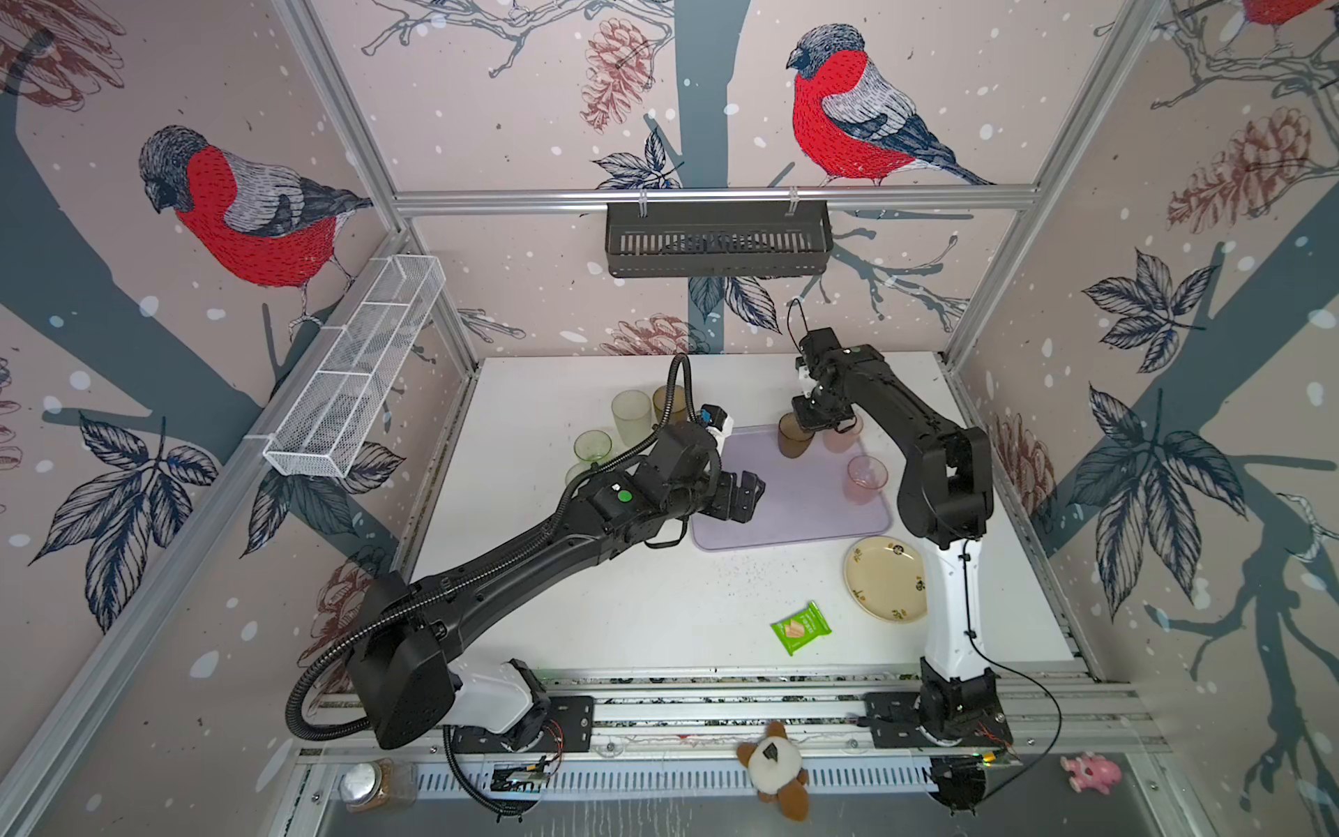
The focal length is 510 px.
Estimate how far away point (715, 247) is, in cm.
106.1
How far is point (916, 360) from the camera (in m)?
1.225
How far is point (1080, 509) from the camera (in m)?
0.862
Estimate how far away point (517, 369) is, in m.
1.238
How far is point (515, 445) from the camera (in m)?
1.076
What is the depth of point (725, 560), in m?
0.907
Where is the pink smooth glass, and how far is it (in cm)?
(860, 487), 92.2 cm
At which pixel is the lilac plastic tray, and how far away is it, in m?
(805, 497), 0.985 m
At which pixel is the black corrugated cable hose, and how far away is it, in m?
(655, 434), 0.586 m
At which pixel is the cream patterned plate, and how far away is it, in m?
(884, 576), 0.873 m
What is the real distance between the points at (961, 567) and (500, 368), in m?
1.037
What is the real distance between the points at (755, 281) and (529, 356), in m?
0.576
